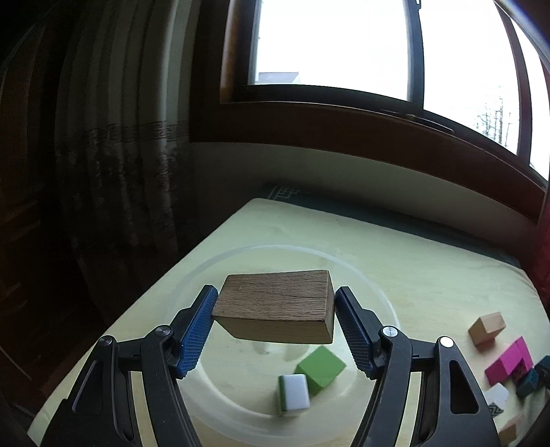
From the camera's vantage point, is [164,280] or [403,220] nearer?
[164,280]

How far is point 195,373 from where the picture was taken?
144 mm

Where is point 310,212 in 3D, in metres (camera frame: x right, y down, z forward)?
(0.070, -0.042, 0.422)

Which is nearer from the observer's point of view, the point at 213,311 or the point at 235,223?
the point at 213,311

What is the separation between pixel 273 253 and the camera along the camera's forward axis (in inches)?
10.54

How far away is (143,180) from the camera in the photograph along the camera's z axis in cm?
52.4

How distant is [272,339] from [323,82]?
0.617m

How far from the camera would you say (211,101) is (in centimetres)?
48.8

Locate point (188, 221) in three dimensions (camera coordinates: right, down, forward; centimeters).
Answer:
(-28.6, -3.9, 65.2)

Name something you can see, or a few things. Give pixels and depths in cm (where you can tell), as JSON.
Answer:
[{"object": "clear bowl", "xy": [360, 275]}, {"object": "white-and-green tile", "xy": [294, 392], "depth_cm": 11.1}, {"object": "green cube", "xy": [321, 370], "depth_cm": 13.2}, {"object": "brown wooden block", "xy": [275, 302], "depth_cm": 9.4}]

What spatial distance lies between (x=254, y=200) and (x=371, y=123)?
0.316 metres

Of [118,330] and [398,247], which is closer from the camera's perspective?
[118,330]

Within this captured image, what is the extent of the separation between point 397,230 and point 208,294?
1.315ft

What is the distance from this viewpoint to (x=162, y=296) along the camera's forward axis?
21.9cm

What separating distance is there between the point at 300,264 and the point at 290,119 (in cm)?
35.6

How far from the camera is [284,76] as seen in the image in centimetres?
49.5

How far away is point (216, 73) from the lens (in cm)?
44.5

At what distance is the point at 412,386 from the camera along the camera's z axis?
0.424 feet
